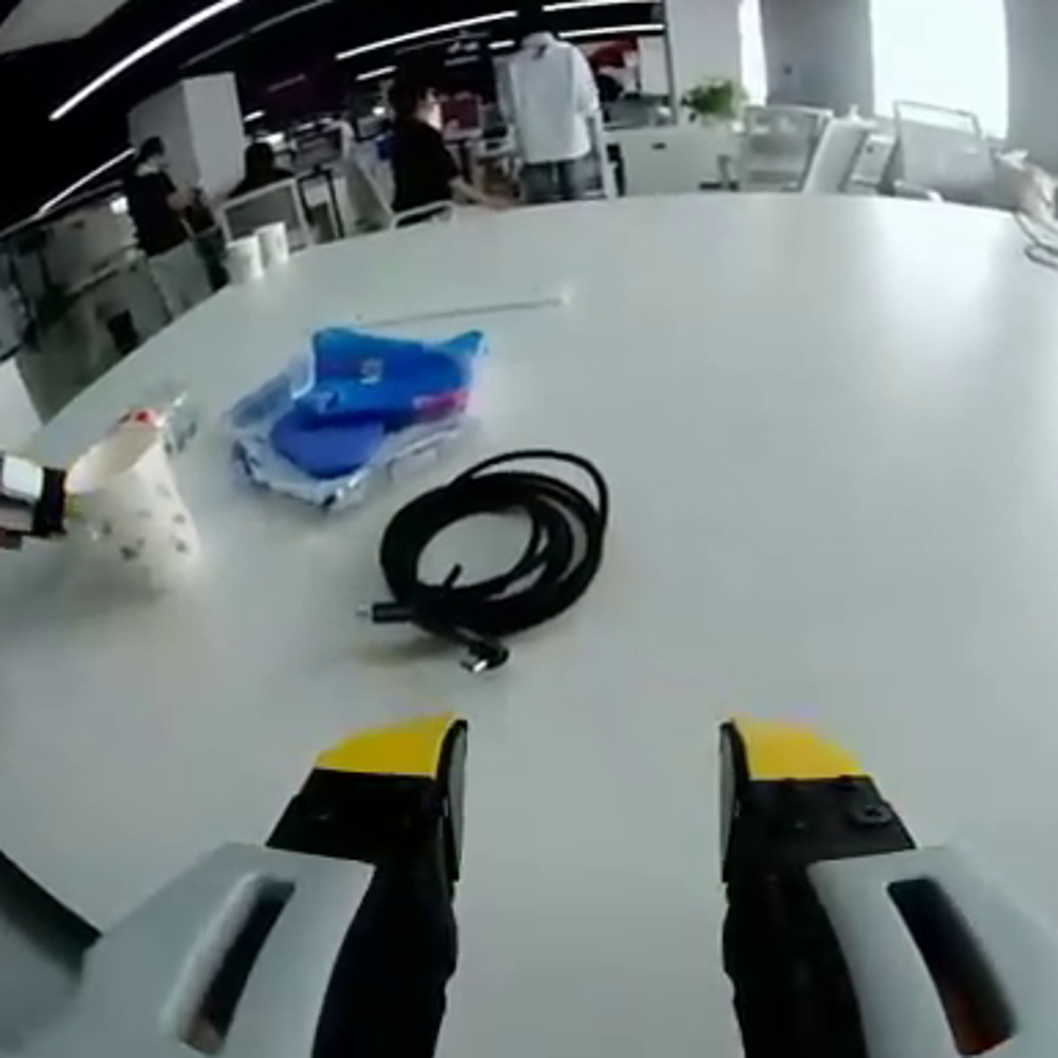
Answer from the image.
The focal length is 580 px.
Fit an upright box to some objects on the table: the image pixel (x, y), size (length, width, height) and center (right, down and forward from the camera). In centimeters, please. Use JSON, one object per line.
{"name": "coiled black cable", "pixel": [561, 559], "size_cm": [12.3, 10.2, 1.8], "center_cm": [-1.9, 0.8, 26.9]}

